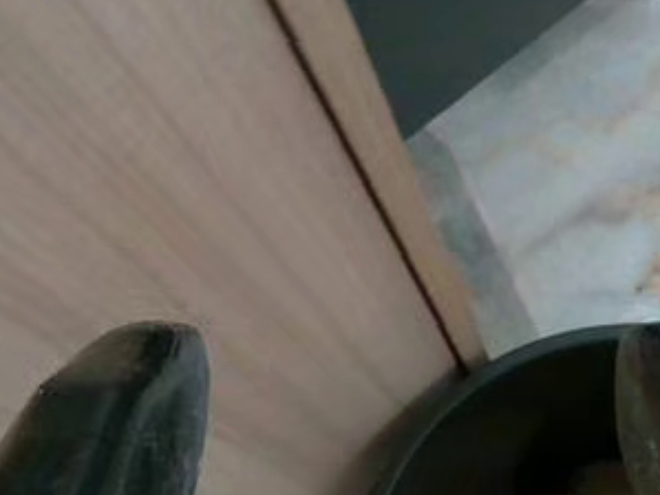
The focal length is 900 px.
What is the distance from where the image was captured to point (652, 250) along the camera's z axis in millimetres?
758

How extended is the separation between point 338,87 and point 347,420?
27.3 centimetres

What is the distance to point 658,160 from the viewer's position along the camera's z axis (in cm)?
79.0

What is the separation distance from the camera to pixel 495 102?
86.0 cm

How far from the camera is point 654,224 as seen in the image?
76.6 cm

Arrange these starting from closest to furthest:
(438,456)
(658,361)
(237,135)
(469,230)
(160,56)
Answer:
1. (658,361)
2. (160,56)
3. (237,135)
4. (438,456)
5. (469,230)

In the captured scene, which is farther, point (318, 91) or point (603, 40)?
point (603, 40)

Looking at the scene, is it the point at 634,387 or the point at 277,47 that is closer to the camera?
the point at 634,387

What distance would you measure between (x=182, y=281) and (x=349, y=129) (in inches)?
2.90

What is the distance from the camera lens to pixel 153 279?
0.920 feet

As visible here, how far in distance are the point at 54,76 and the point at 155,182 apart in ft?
0.173

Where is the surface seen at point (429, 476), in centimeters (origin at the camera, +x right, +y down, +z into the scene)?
(5.9, 13.4, 52.0)

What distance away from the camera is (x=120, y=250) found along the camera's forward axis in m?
0.259

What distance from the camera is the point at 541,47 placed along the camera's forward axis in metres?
0.873

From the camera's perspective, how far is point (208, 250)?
0.949ft

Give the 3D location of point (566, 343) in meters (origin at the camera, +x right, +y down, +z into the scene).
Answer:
(0.130, 0.052, 0.485)

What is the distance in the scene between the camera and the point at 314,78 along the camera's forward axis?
0.264m

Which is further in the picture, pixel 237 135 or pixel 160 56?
pixel 237 135

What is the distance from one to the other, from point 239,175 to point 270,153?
1.2 centimetres

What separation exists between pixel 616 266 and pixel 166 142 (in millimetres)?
598

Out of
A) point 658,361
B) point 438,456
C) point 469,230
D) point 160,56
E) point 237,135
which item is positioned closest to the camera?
point 658,361

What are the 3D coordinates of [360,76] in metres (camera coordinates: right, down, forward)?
(0.010, -0.053, 0.279)

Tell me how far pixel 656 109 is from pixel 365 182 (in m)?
0.575
